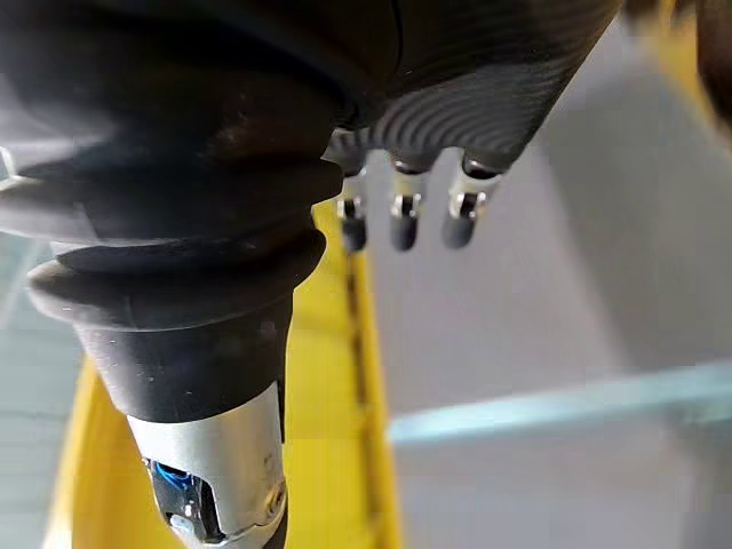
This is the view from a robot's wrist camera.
Work out which of the spot at (461, 187) and the spot at (151, 365) is closer to the camera. the spot at (151, 365)
Estimate how far from the lens the spot at (277, 359) is. approximately 3.2 inches
Depth to the spot at (220, 195), please. approximately 2.1 inches
I need to know: is the spot at (491, 150) nearer the camera than the spot at (297, 228) is? Write 1 for yes and 0 for no. 0
Camera-to-spot at (173, 434) range? approximately 3.0 inches
How far apart, point to point, are the spot at (173, 434) and the spot at (151, 365)? approximately 0.8 inches
Now find how far the spot at (461, 187) is from the spot at (220, 195). approximately 5.3 inches
